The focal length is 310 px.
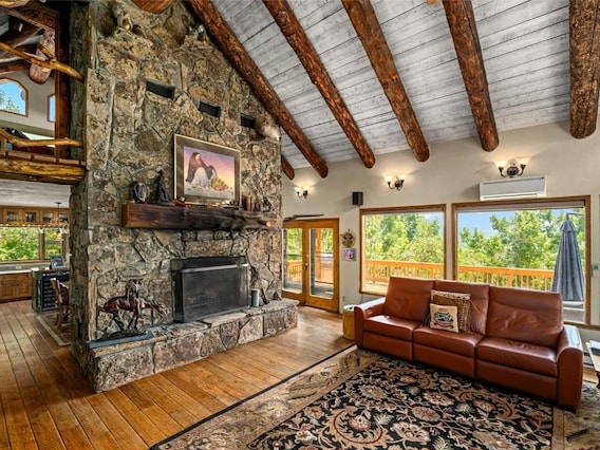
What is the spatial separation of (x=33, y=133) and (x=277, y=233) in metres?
5.71

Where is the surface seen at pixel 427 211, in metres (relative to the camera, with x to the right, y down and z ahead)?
(2.31, -0.24, 5.72)

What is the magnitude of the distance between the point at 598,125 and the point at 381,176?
3048mm

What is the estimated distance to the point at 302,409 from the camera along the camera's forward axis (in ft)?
9.55

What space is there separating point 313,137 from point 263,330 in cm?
386

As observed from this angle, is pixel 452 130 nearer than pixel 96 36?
No

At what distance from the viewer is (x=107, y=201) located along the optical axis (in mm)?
3587

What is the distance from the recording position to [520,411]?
301cm

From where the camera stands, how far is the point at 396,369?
12.6 ft

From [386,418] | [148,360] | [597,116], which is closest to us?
[386,418]

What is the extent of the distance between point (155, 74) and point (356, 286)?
513 cm

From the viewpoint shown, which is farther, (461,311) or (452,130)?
(452,130)

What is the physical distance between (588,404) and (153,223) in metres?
5.02

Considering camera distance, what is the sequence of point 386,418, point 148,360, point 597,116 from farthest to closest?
point 597,116 → point 148,360 → point 386,418

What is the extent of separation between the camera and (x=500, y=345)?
138 inches

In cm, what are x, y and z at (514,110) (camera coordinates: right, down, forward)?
(308, -165, 457)

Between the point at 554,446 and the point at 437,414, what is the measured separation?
826mm

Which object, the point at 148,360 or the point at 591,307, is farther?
the point at 591,307

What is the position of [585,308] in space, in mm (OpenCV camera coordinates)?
(3850, 1136, 4340)

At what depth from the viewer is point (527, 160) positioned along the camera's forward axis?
15.5ft

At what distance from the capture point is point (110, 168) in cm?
362

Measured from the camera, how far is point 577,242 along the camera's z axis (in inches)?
177

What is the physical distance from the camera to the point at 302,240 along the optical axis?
24.3ft
